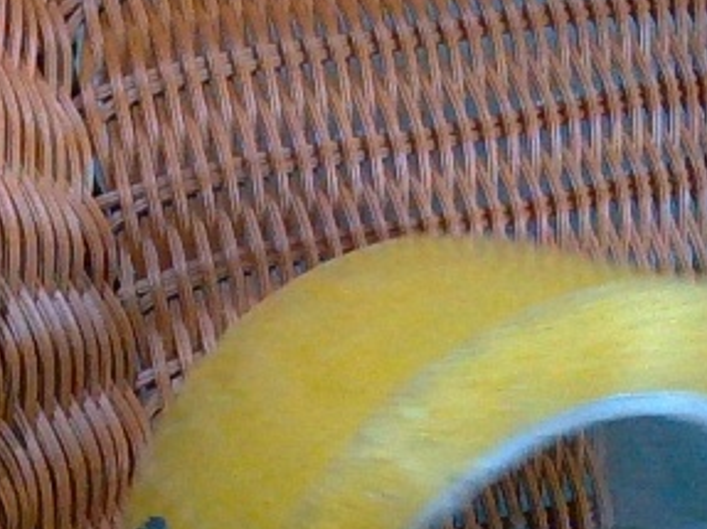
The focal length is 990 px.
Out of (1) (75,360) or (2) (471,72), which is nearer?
(1) (75,360)

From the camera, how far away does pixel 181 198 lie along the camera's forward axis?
19.8 centimetres

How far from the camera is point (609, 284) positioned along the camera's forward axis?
0.108 metres

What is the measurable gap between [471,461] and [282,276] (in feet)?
0.355

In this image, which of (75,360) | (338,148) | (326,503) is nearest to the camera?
(326,503)

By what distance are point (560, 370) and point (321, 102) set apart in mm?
122

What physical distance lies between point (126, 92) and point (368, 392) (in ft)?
0.389

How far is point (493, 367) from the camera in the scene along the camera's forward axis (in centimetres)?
10.2

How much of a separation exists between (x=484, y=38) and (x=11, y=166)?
0.116 metres

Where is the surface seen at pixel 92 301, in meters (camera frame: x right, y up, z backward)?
(-0.048, -0.007, -0.175)

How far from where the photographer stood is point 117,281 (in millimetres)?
188

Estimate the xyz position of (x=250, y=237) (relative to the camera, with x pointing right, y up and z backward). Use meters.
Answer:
(-0.022, 0.005, -0.203)

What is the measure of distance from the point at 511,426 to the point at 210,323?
10.4cm

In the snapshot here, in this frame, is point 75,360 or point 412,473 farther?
point 75,360

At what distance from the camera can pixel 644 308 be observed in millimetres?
108

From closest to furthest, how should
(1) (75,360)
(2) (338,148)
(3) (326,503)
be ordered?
(3) (326,503) < (1) (75,360) < (2) (338,148)

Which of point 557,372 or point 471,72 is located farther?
point 471,72

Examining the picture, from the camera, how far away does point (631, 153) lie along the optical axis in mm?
236

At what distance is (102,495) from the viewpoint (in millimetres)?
158

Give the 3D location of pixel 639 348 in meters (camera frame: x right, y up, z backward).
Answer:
(0.030, -0.009, -0.108)

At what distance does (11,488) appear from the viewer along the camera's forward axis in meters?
0.136

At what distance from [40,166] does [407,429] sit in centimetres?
10.0

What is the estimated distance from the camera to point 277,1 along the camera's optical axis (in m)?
0.216
